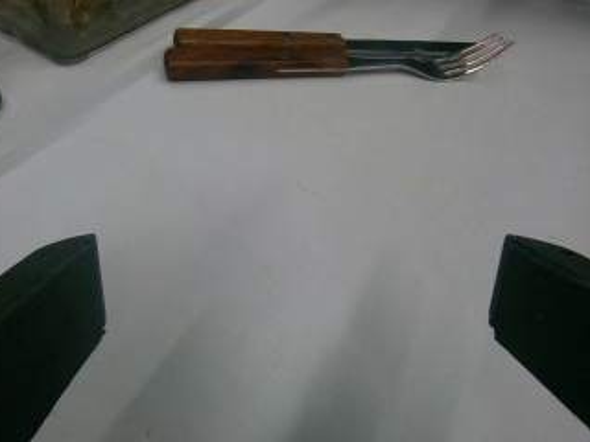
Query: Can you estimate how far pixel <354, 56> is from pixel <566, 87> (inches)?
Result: It's about 5.6 inches.
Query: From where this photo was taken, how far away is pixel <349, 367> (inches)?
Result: Its depth is about 5.0 inches.
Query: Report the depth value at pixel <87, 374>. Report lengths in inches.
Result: Approximately 4.3 inches.
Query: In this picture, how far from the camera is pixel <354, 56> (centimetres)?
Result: Pixel <354, 56> sits about 23.5 centimetres away.
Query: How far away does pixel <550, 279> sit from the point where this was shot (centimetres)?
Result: It's about 7.6 centimetres away.
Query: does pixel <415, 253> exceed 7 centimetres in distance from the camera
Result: yes
